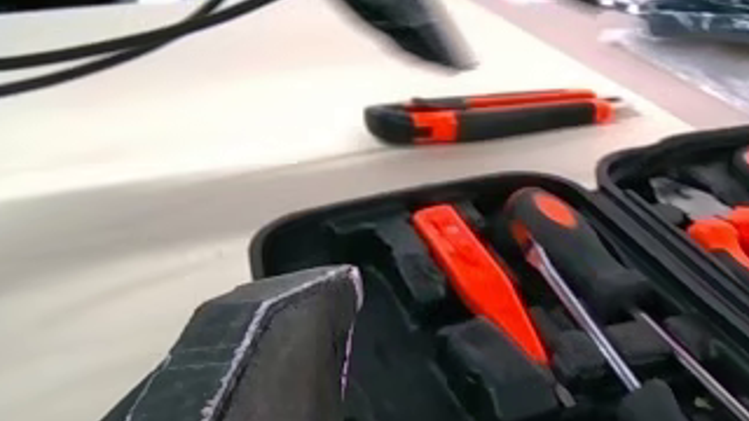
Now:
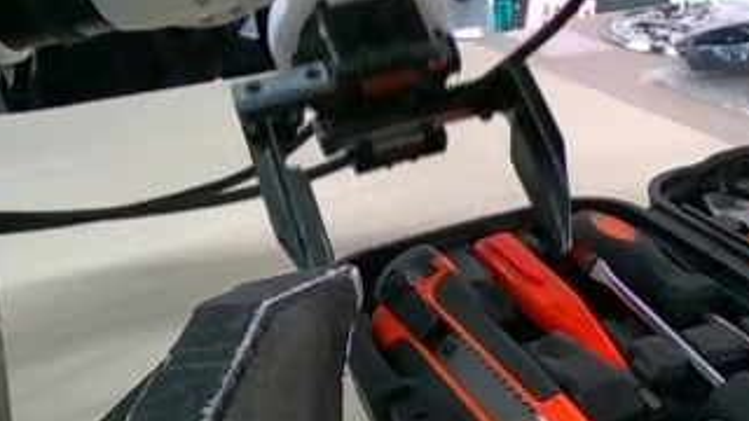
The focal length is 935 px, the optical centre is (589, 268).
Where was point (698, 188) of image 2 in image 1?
[646, 172]
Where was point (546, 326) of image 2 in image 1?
[473, 310]
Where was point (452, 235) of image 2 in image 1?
[392, 202]
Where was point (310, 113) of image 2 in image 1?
moved
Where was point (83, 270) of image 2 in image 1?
[4, 202]
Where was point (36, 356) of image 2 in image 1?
out of view
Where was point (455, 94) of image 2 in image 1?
moved
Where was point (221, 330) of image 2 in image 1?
on the gripper
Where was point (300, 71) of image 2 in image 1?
moved
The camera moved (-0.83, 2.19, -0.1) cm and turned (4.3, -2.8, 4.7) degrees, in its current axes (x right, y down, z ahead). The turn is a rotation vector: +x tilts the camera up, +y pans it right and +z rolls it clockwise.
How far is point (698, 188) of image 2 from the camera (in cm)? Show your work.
Match in image 1: (646, 172)
Lens distortion: small
Corrected for the turn = (646, 172) rotated by (-4.3, 2.8, -4.7) degrees = (686, 236)
Disparity in y = 236 - 188 = 48 px
Pixels from centre = 236 - 268 = -32 px
Depth = (focal length · move down - pixels from centre · move ahead) / disparity = (935 · 2.19 - (-32) · (-0.1)) / 48 = (2047.65 - 3.2) / 48 = 2044.45 / 48 = 42.6 cm
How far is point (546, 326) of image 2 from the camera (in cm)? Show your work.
Match in image 1: (473, 310)
Lens distortion: small
Corrected for the turn = (473, 310) rotated by (-4.3, 2.8, -4.7) degrees = (525, 388)
Disparity in y = 388 - 326 = 62 px
Pixels from centre = 388 - 268 = 120 px
Depth = (focal length · move down - pixels from centre · move ahead) / disparity = (935 · 2.19 - 120 · (-0.1)) / 62 = (2047.65 - (-12)) / 62 = 2059.65 / 62 = 33.2 cm
